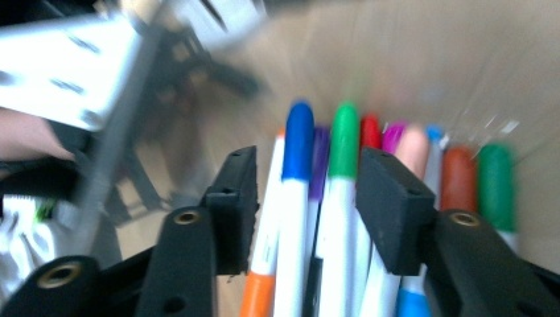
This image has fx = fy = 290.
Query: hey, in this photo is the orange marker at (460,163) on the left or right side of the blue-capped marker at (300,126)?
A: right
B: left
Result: A
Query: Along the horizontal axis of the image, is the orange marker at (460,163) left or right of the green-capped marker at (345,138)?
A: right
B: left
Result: A
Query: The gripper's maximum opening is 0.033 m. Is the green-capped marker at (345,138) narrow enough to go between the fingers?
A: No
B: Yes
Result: B
